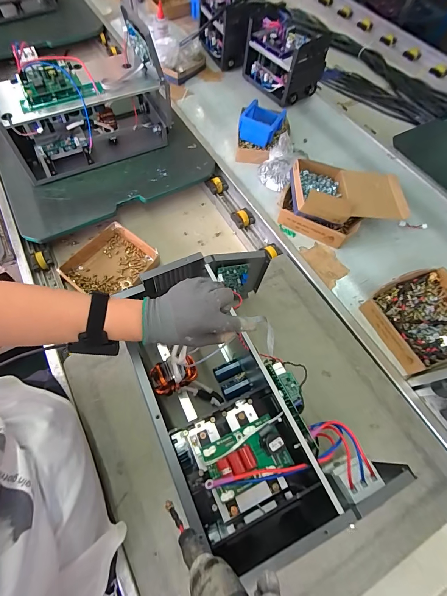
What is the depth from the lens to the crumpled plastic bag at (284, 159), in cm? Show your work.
Opposite edges: (291, 139), (262, 184)
Real size across the view ≈ 15.8 cm
Size in the image = √((291 − 262)² + (184 − 139)²) = 54 px
Focal length ≈ 300 px
Distance from the camera = focal length × real size ÷ size in the image = 300 × 15.8 ÷ 54 = 87.8 cm
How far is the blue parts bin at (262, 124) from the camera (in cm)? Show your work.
Opposite edges: (256, 99), (240, 142)
Real size across the view ≈ 14.2 cm
Size in the image = √((256 − 240)² + (142 − 99)²) = 46 px
Distance from the camera = focal length × real size ÷ size in the image = 300 × 14.2 ÷ 46 = 92.6 cm
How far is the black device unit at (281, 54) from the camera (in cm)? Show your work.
Opposite edges: (247, 30), (322, 76)
Real size across the view ≈ 30.8 cm
Size in the image = √((322 − 247)² + (76 − 30)²) = 88 px
Distance from the camera = focal length × real size ÷ size in the image = 300 × 30.8 ÷ 88 = 105.0 cm
